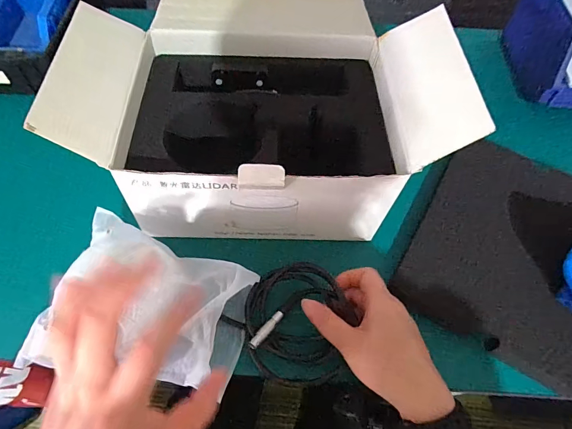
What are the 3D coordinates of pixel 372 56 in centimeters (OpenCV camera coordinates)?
(10.4, -19.1, 45.2)

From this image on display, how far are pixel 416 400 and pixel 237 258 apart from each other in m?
0.243

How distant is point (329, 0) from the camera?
1.587ft

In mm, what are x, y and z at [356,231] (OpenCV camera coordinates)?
(78, 20, 415)

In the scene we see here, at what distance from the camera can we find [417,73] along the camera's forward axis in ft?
1.195

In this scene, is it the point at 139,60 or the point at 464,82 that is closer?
the point at 464,82

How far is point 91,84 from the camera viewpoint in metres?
0.341

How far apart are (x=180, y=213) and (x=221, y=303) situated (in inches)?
5.43

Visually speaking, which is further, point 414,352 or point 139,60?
point 139,60

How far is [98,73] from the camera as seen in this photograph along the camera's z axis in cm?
35.3

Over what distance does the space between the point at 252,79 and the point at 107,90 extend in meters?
0.169

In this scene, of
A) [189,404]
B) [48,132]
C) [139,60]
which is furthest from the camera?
[139,60]

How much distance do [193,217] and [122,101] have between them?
0.136 m

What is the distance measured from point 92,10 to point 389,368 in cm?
46.9

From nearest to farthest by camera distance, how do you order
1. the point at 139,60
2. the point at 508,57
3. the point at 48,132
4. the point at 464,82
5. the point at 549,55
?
1. the point at 48,132
2. the point at 464,82
3. the point at 139,60
4. the point at 549,55
5. the point at 508,57

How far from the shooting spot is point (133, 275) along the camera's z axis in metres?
0.214

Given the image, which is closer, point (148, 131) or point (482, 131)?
point (482, 131)

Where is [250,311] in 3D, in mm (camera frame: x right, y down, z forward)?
(-37, 98, 363)

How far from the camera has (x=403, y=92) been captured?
1.214 feet

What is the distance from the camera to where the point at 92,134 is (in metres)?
0.318

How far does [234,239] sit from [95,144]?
0.187 metres

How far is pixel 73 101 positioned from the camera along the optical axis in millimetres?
323

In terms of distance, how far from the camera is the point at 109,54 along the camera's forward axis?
373 mm
